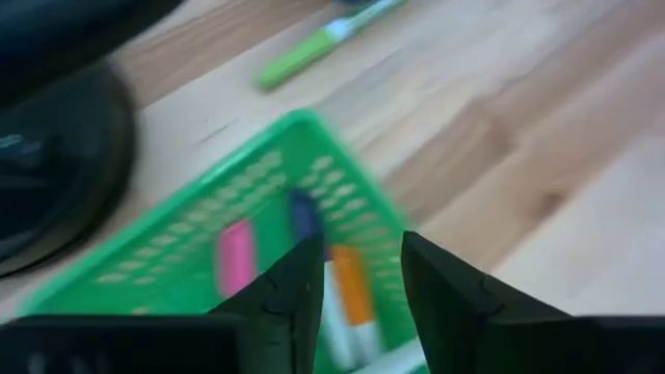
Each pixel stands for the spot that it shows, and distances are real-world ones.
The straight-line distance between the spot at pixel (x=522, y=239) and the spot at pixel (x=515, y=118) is 7.1 cm.
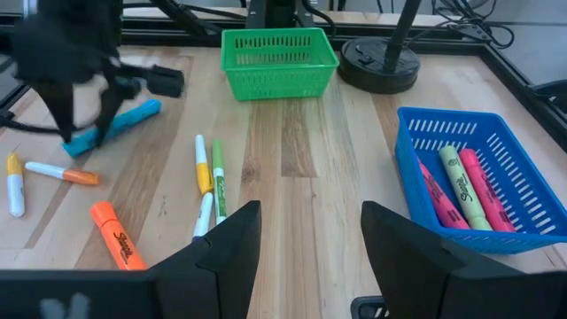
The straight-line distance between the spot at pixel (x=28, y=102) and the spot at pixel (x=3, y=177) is 13.7 cm.
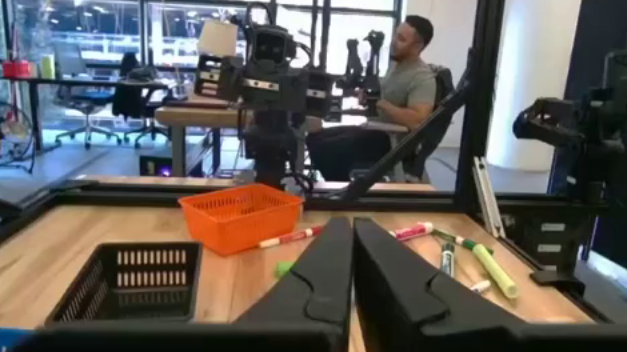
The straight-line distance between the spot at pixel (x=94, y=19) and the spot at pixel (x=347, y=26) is 252.2 cm.
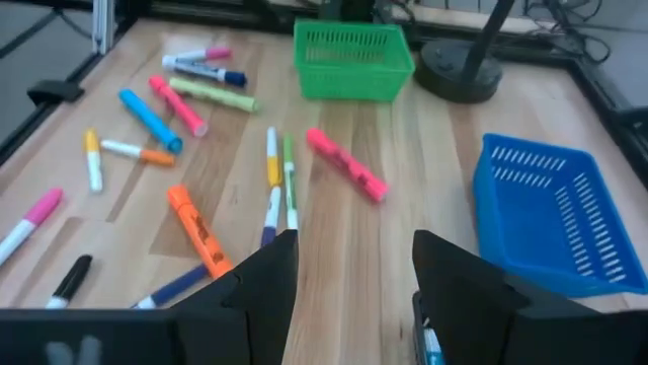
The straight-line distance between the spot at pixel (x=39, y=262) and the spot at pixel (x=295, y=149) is 25.9 cm.
